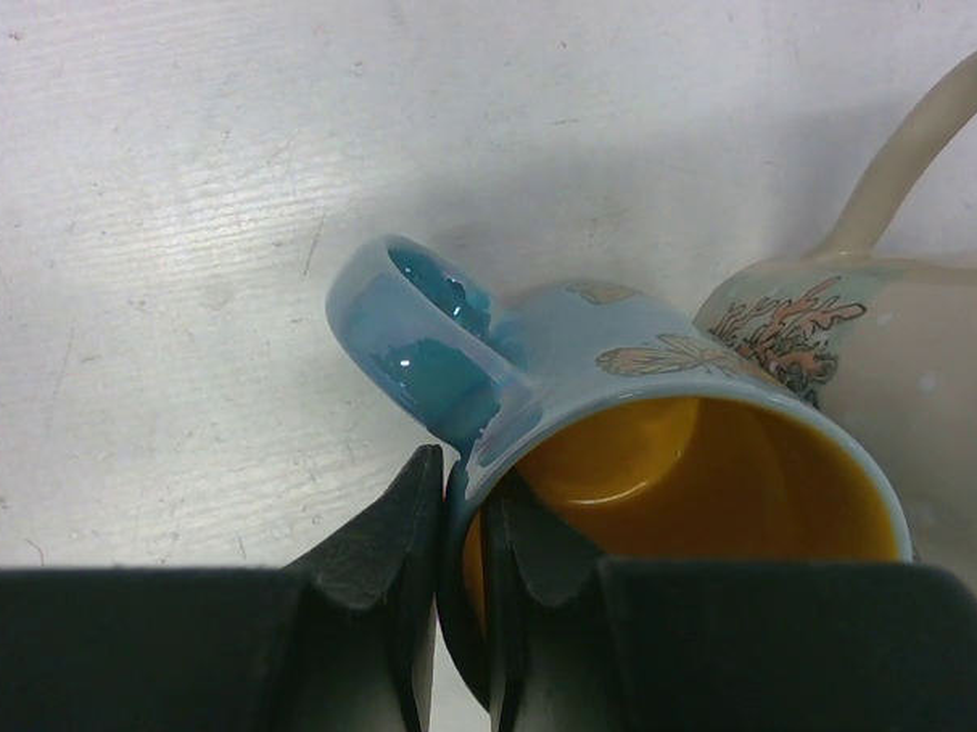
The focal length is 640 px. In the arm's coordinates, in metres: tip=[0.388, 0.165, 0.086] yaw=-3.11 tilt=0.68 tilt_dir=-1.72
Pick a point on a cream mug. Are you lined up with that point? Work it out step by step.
Cream mug: at (876, 338)
Going straight down, the gripper lands at: (462, 463)
Gap right in the image: about 0.094 m
Gap up in the image: about 0.030 m
Image right, in the arm's axes = (cos(yaw), sin(yaw)) = (cos(-3.11), sin(-3.11)) = (-1.000, -0.032)
Image up, in the arm's axes = (-sin(yaw), cos(yaw)) = (0.032, -1.000)
Move = gap right * image right + gap up * image up = 0.094 * (-1.000, -0.032) + 0.030 * (0.032, -1.000) = (-0.093, -0.033) m
Goal = tip + move = (0.388, 0.165) + (-0.093, -0.033) = (0.295, 0.132) m
Distance to move = sqrt((-0.093)^2 + (-0.033)^2) = 0.099 m
Lined up (within 0.02 m)? 0.099 >= 0.02, so no
